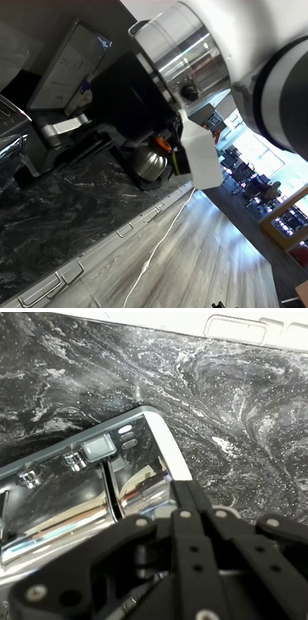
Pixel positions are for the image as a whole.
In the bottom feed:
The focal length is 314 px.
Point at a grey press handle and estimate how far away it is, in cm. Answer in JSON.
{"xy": [99, 447], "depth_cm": 33.5}
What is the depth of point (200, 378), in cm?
39.3
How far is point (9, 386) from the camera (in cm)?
35.6
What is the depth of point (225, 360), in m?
0.386
